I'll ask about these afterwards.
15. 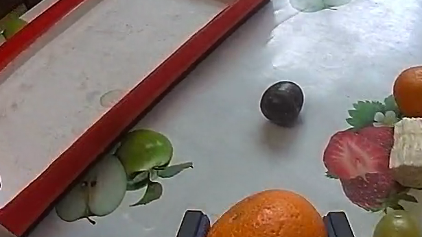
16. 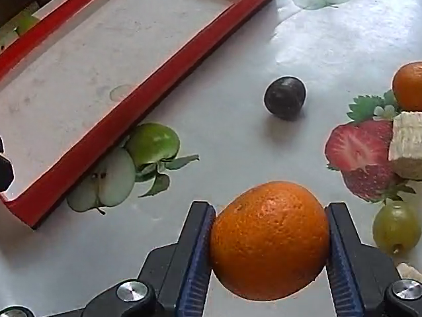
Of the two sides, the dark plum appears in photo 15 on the right.
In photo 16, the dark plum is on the right.
